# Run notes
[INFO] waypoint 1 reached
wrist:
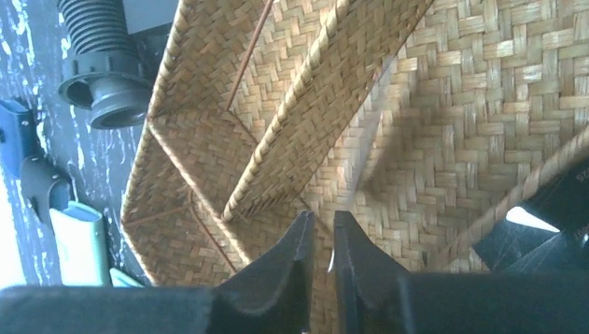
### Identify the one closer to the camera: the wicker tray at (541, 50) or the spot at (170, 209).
The wicker tray at (541, 50)

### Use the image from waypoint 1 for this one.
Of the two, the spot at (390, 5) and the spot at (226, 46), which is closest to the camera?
The spot at (390, 5)

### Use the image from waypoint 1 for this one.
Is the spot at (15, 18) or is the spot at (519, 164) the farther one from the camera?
The spot at (15, 18)

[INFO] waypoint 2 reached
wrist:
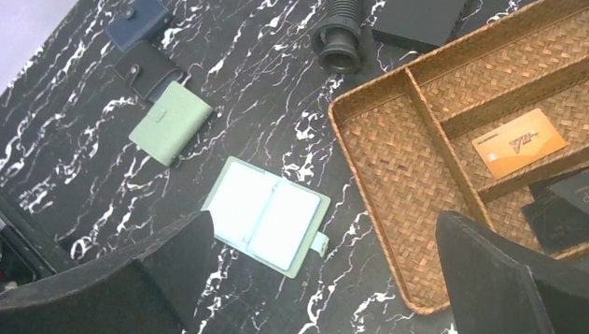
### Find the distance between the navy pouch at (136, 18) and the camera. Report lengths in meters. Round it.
Approx. 0.69 meters

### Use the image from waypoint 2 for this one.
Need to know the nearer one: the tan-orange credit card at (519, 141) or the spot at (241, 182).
The tan-orange credit card at (519, 141)

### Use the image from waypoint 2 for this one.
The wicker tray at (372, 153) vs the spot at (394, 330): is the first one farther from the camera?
Yes

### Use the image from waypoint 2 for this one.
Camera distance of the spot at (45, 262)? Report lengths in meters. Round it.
Approx. 0.61 meters

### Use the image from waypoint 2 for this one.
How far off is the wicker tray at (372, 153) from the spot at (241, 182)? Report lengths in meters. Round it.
Approx. 0.17 meters

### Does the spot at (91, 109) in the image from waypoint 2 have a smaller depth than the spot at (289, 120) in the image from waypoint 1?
No

